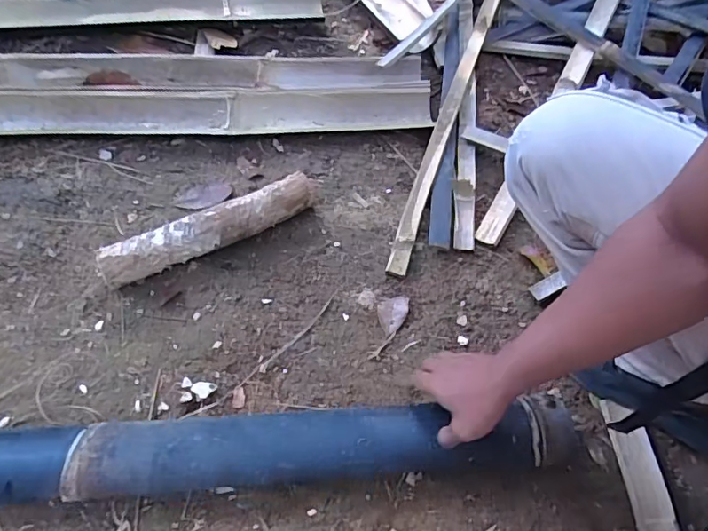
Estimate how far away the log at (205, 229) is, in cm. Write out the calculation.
Endpoints: (96, 274), (313, 190)
Actual size ≈ 35.4 cm
Size in the image = √((313 - 96)² + (274 - 190)²) = 233 px
Focal length ≈ 510 px
Depth = focal length · actual size / size in the image = 510 · 35.4 / 233 = 77.5 cm
